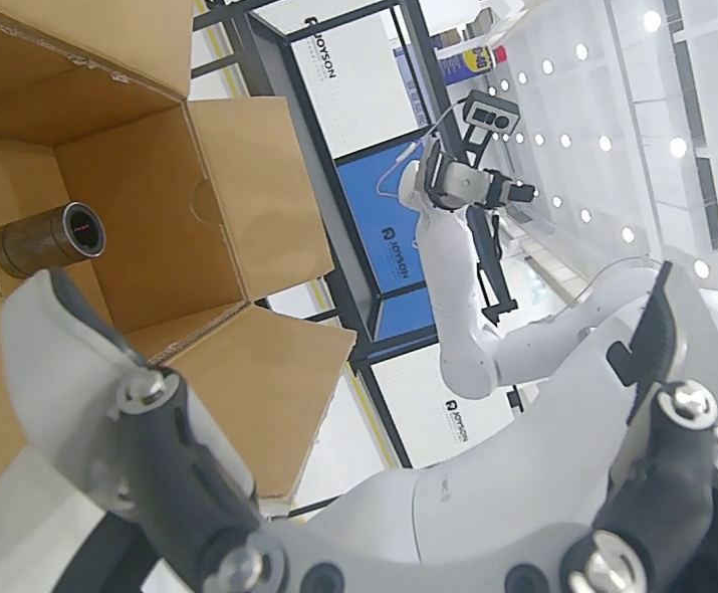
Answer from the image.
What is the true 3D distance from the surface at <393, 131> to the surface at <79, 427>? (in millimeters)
3319

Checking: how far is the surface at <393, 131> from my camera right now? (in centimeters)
318.8

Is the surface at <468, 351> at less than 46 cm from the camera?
nope

